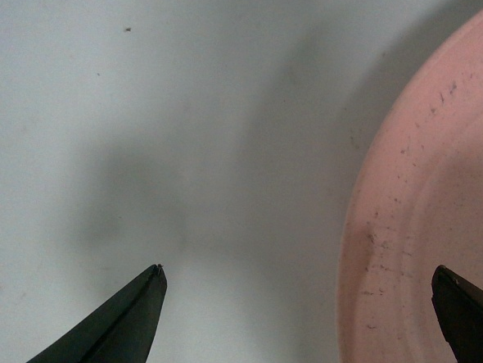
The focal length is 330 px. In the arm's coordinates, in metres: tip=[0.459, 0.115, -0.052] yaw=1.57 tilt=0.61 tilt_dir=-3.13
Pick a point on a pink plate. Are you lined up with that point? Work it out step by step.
Pink plate: pixel (437, 200)
Spot straight below the gripper: (285, 260)
Error right in the image ≈ 0.054 m
Error up in the image ≈ 0.023 m
Image right, in the arm's axes = (cos(yaw), sin(yaw)) = (cos(1.57), sin(1.57)) = (0.001, 1.000)
Image up, in the arm's axes = (-sin(yaw), cos(yaw)) = (-1.000, 0.001)
Move = error right · image right + error up · image up = 0.054 · (0.001, 1.000) + 0.023 · (-1.000, 0.001) = (-0.023, 0.054) m
New position = tip + move = (0.459, 0.115) + (-0.023, 0.054) = (0.436, 0.169) m
Distance to move = √((-0.023)² + 0.054²) = 0.059 m
Lined up (within 0.02 m)? 0.059 ≥ 0.02, so no
